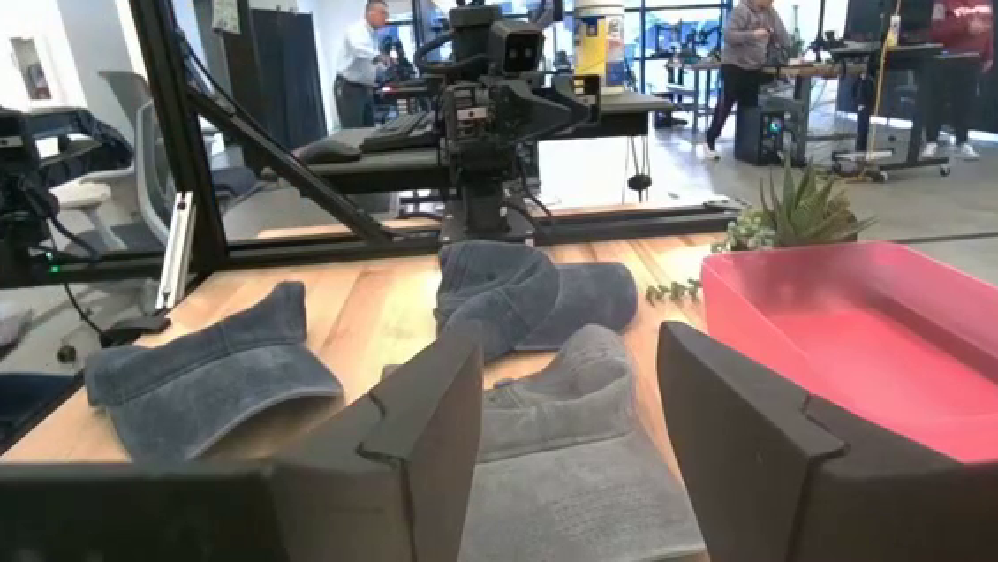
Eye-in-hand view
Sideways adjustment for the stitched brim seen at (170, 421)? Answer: Left: 25.5 centimetres
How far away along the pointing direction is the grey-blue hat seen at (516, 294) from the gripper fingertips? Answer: 35.3 centimetres
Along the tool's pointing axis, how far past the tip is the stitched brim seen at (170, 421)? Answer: 22.8 centimetres
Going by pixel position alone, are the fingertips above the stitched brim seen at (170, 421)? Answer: Yes
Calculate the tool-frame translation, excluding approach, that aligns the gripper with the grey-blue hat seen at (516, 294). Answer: Left: 1.7 centimetres and down: 15.6 centimetres
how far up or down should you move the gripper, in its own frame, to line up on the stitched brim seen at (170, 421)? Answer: Down: 19.5 centimetres
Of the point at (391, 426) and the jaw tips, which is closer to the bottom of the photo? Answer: The point at (391, 426)
